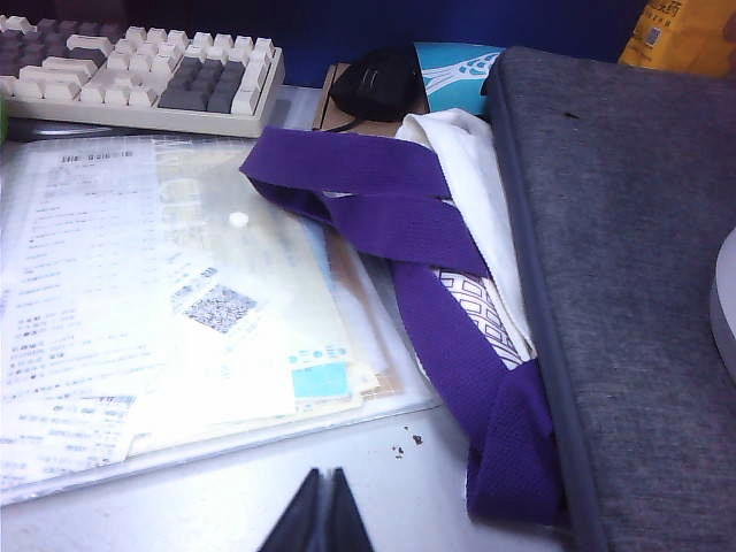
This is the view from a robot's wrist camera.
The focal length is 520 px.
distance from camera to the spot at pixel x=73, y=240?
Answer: 0.31 meters
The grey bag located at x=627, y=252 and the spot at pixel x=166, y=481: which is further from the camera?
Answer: the grey bag located at x=627, y=252
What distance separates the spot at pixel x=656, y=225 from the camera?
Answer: 0.28 meters
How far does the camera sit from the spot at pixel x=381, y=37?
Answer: 0.55 meters
